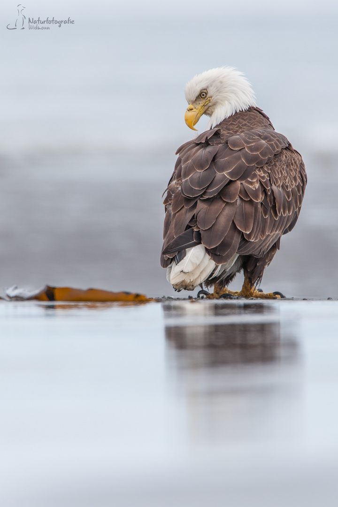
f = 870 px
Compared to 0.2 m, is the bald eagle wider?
Yes
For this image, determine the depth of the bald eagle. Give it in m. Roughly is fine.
2.6 m
